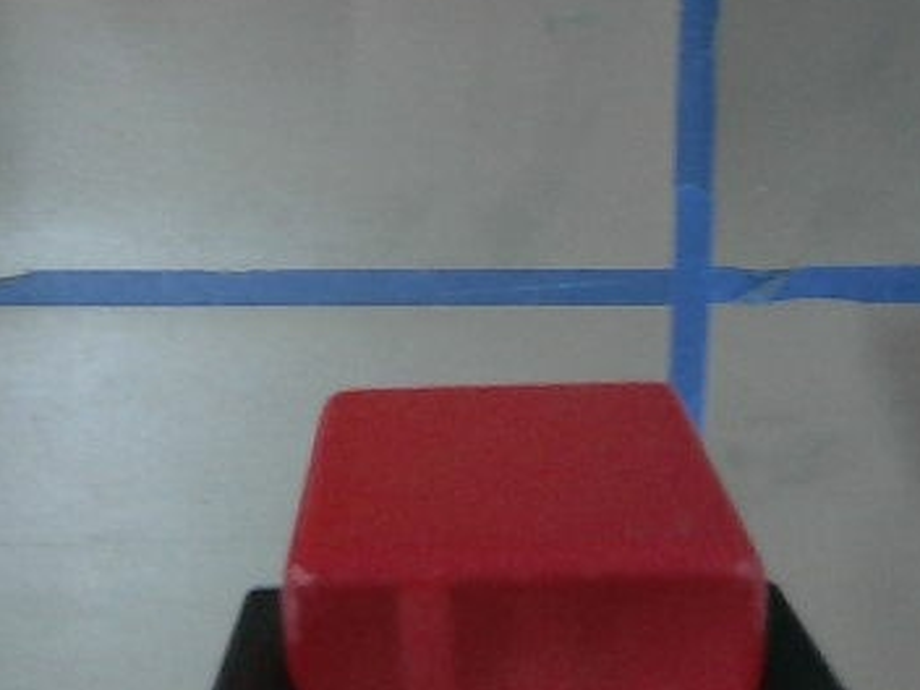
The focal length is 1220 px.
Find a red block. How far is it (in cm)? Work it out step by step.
Position in the image: (526, 591)
Opposite edges: (286, 611), (764, 611)
Span in pixels = 764 - 286 = 478 px
True span ≈ 4.8 cm
Distance = focal length · true span / span in pixels = 1220 · 4.8 / 478 = 12.3 cm
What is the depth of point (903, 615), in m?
0.33
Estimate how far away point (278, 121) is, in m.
0.31
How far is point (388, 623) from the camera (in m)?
0.12
